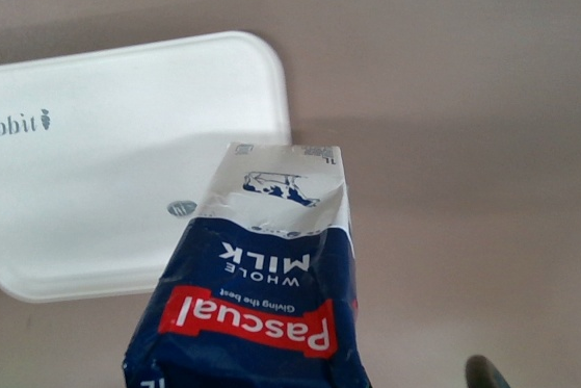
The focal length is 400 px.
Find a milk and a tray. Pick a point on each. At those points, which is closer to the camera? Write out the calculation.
Milk: pixel (258, 305), depth ≈ 12.6 cm
Tray: pixel (80, 212), depth ≈ 36.2 cm
Compare the depths: 12.6 < 36.2
Closer to the camera: milk
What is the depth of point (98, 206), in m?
0.359
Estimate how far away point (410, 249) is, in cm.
39.4
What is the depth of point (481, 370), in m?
0.104
